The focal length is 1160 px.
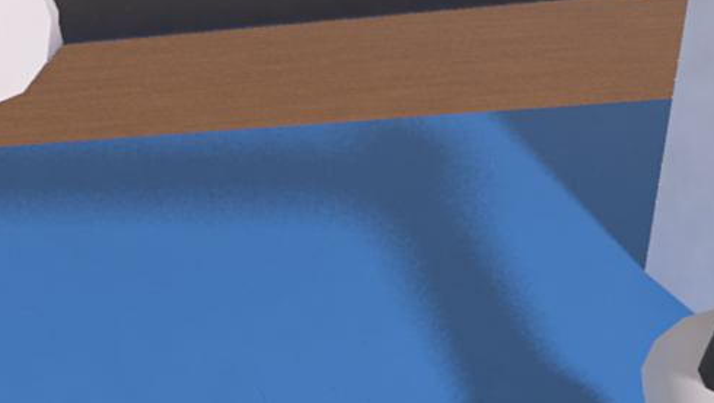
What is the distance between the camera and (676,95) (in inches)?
26.12

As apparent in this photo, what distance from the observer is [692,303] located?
0.688 meters

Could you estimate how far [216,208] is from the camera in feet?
2.600

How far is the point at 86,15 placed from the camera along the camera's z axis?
38.9 centimetres

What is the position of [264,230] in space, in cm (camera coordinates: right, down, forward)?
(-6.1, 1.9, 76.8)

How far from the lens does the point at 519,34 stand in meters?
2.863

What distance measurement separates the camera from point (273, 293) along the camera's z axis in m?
0.705

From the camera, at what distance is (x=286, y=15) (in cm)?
37.7

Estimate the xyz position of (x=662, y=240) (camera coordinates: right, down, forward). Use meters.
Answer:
(0.187, 0.024, 0.704)

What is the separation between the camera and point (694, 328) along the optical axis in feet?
1.442

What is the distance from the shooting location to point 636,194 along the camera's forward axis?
0.815 meters
